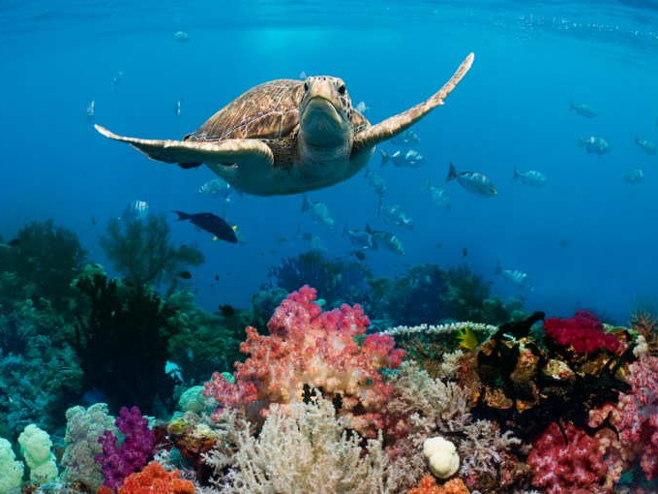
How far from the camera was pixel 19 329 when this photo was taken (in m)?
8.38

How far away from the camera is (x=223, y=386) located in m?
3.37

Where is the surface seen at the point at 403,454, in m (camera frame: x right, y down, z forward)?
(0.45, 1.27, 2.82)

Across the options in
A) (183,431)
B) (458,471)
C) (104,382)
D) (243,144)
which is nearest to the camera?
(458,471)

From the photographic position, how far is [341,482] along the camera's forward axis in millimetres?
2514

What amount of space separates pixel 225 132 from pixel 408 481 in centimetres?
434

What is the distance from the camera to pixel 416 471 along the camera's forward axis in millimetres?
2602

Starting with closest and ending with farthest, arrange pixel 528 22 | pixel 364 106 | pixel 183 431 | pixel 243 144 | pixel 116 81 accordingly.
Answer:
pixel 183 431
pixel 243 144
pixel 364 106
pixel 116 81
pixel 528 22

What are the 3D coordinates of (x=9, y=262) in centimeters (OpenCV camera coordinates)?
(-755, 35, 1087)

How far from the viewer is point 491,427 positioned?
265cm

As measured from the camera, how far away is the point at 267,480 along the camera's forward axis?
265 cm

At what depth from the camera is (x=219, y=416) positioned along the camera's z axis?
124 inches

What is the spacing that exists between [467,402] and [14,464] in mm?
3967

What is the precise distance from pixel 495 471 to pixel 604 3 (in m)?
24.2

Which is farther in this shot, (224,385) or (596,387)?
(224,385)

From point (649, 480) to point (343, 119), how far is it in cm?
353

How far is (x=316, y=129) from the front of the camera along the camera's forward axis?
436cm

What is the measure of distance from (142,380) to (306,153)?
11.8 ft

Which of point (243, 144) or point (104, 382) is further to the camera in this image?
point (104, 382)

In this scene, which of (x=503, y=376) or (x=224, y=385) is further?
(x=224, y=385)

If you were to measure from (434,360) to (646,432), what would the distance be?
136cm

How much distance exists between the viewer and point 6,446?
411 cm

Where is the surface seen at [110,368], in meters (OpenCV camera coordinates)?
(-2.81, 1.56, 5.93)
